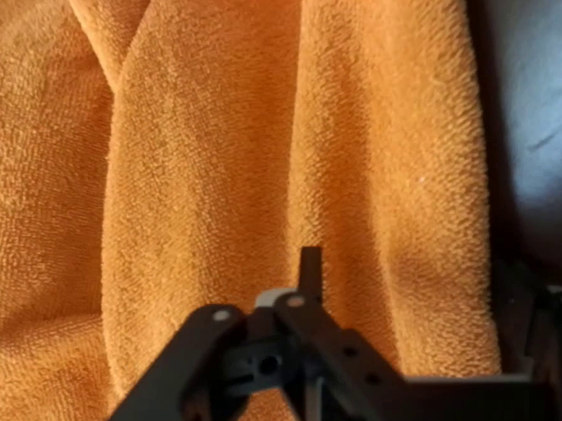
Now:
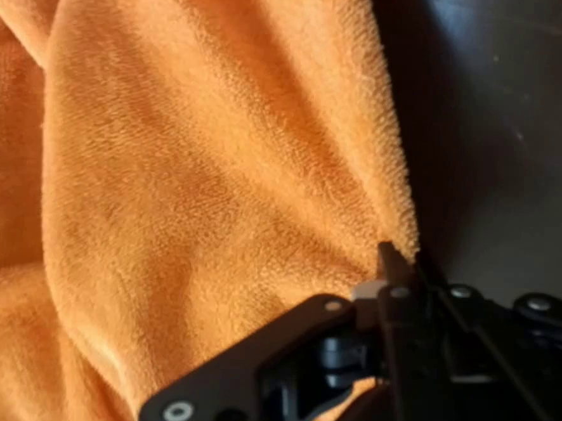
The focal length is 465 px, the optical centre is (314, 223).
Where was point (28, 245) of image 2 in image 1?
[86, 293]
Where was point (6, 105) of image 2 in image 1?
[83, 137]
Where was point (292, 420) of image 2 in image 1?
on the gripper
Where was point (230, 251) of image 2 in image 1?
hidden
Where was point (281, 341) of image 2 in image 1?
on the gripper
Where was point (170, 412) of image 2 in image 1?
on the gripper
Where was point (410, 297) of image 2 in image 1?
on the gripper
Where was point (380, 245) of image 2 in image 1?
moved
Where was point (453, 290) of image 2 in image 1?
on the gripper
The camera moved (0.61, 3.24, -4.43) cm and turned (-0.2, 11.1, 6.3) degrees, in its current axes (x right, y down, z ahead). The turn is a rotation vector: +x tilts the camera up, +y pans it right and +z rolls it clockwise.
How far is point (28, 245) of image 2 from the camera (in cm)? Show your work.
Match in image 1: (86, 293)
Lens distortion: small
With the camera's turn undone = (86, 293) rotated by (0.2, -11.1, -6.3) degrees = (-28, 333)
Disparity in y = 333 − 245 = 88 px
Pixels from centre = 333 − 223 = 110 px
Depth = (focal length × move down − pixels from centre × move ahead) ÷ disparity = (465 × 3.24 − 110 × (-4.43)) ÷ 88 = (1506.6 − (-487.3)) ÷ 88 = 1993.9 ÷ 88 = 22.7 cm
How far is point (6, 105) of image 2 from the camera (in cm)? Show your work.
Match in image 1: (83, 137)
Lens distortion: small
With the camera's turn undone = (83, 137) rotated by (0.2, -11.1, -6.3) degrees = (-53, 159)
Disparity in x = -53 − 6 = -59 px
Pixels from centre = -53 − 314 = -367 px
Depth = (focal length × move right − pixels from centre × move ahead) ÷ disparity = (465 × 0.61 − (-367) × (-4.43)) ÷ (-59) = (283.65 − 1625.81) ÷ (-59) = -1342.16 ÷ (-59) = 22.7 cm
